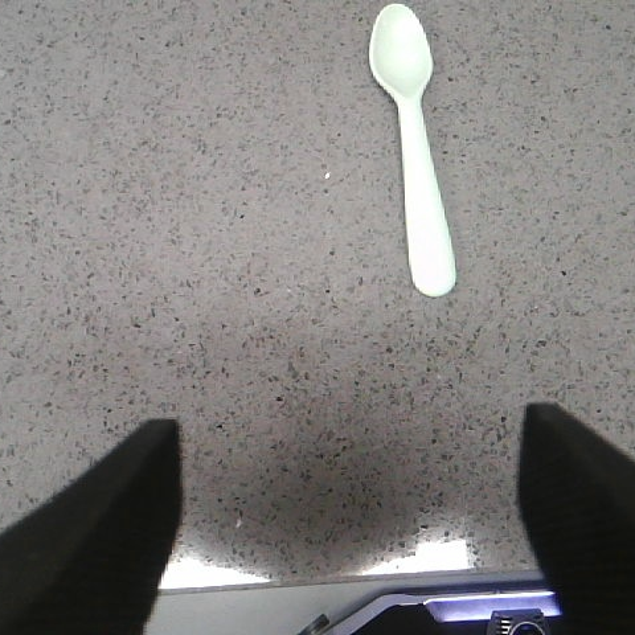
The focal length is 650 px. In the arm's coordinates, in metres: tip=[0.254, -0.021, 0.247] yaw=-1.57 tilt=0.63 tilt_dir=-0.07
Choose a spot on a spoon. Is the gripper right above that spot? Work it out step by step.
Spoon: at (398, 52)
Spot straight below the gripper: (321, 455)
Gap right in the picture ≈ 0.036 m
Gap up in the picture ≈ 0.202 m
Picture right, in the arm's axes = (cos(yaw), sin(yaw)) = (cos(-1.57), sin(-1.57)) = (0.001, -1.000)
Picture up, in the arm's axes = (-sin(yaw), cos(yaw)) = (1.000, 0.001)
Move = gap right × picture right + gap up × picture up = 0.036 × (0.001, -1.000) + 0.202 × (1.000, 0.001) = (0.202, -0.036) m
Target = tip + move = (0.254, -0.021) + (0.202, -0.036) = (0.456, -0.057) m
Length of the move = √(0.202² + (-0.036)²) = 0.205 m
Lined up (within 0.02 m)? 0.205 ≥ 0.02, so no
